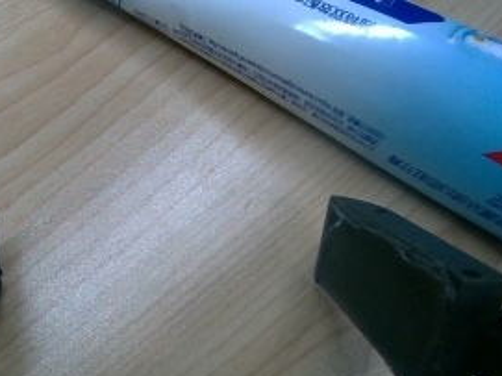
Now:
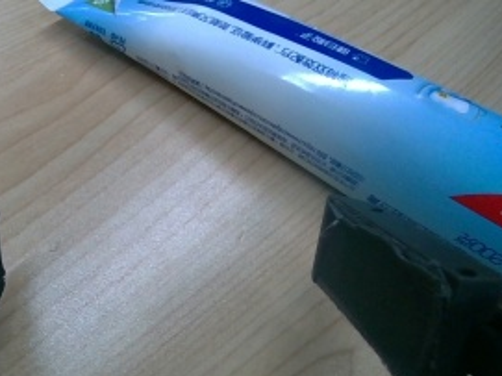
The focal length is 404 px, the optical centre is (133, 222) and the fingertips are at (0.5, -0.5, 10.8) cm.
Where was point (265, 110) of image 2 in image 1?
[276, 64]
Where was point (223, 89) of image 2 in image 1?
[229, 43]
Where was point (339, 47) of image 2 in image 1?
out of view
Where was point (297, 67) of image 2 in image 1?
[312, 14]
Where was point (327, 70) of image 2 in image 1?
[346, 15]
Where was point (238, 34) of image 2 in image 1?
out of view
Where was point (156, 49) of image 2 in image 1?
[155, 1]
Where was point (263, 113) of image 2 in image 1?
[274, 69]
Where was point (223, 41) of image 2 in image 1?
out of view
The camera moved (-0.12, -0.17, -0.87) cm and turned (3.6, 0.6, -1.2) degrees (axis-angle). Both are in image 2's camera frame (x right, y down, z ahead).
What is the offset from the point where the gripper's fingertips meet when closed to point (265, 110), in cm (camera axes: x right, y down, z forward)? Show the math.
Match in image 1: (276, 64)
Lens distortion: small
Corrected for the turn = (276, 64) rotated by (-3.6, -0.6, 1.2) degrees = (271, 96)
Disparity in y = 96 − 110 = -14 px
Pixels from centre = 96 − 222 = -126 px
Depth = (focal length × move down − pixels from centre × move ahead) / disparity = (404 × (-0.17) − (-126) × (-0.87)) / (-14) = (-68.68 − 109.62) / (-14) = -178.3 / (-14) = 12.7 cm
Right of the camera = (x − centre x) × depth / focal length = (265 − 133) × 12.7 / 404 = 4.1 cm
Down from the camera = (y − centre y) × depth / focal length = (110 − 222) × 12.7 / 404 = -3.5 cm
Offset = (right, down, depth) − fingertips = (4.1, -3.5, 12.7) − (0.5, -0.5, 10.8) = (3.6, -3.0, 1.9) cm
Would closing now pinch that exact spot? no
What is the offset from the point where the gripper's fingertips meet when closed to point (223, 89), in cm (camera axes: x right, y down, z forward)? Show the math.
Match in image 1: (229, 43)
Lens distortion: small, but the point shifts too little to triangulate reliably
Depth by eye ≈ 12.8 cm
Right of the camera = (x − centre x) × depth / focal length = (223 − 133) × 12.8 / 404 = 2.9 cm
Down from the camera = (y − centre y) × depth / focal length = (89 − 222) × 12.8 / 404 = -4.2 cm
Offset = (right, down, depth) − fingertips = (2.9, -4.2, 12.8) − (0.5, -0.5, 10.8) = (2.4, -3.7, 2.0) cm
Would closing now pinch that exact spot? no
